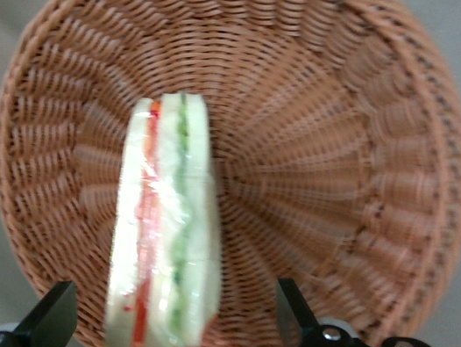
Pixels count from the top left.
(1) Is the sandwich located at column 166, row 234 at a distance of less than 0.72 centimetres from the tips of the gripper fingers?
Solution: No
